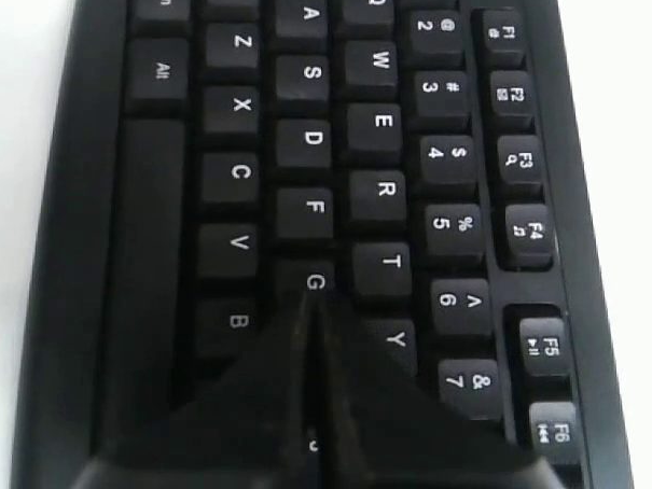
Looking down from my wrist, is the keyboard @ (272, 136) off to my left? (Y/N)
Y

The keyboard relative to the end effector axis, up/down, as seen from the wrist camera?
That's 4.3 cm up, gripper frame.

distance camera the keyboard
Close to 14.0 cm.

